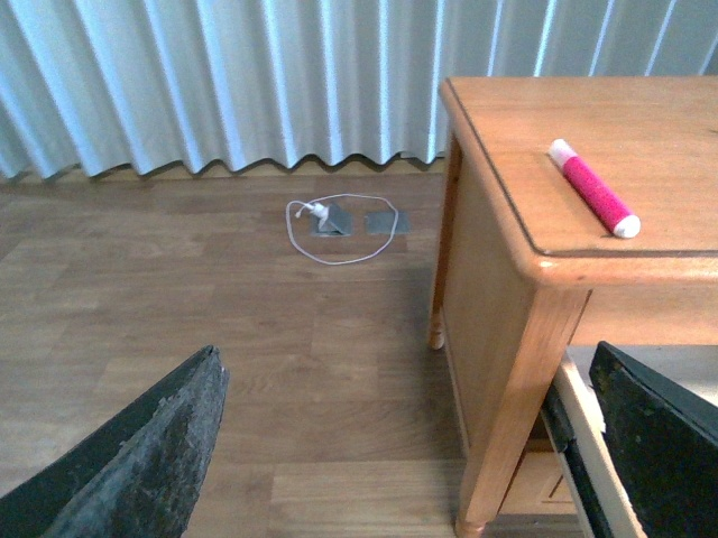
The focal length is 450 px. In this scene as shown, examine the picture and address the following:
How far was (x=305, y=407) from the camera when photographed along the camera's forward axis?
813mm

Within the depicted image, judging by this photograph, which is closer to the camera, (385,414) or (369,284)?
(385,414)

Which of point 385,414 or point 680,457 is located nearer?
point 680,457

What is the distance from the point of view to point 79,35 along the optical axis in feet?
4.087

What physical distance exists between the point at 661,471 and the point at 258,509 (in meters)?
0.701

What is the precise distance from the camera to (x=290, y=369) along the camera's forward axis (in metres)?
0.886

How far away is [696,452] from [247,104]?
1.535 metres

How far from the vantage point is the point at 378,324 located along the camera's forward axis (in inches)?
38.44

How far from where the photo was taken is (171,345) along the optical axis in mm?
942

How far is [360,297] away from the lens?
41.36 inches

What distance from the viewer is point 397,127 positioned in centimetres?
152.6

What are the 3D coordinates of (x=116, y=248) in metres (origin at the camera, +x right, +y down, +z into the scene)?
(-0.675, -0.074, 1.236)

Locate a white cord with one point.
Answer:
(331,230)

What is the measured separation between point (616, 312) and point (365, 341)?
0.651m

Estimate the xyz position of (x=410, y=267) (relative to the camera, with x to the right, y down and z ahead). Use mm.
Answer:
(130, -19, 1138)

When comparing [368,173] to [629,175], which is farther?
[368,173]

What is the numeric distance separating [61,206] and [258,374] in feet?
3.417

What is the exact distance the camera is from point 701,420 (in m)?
0.073
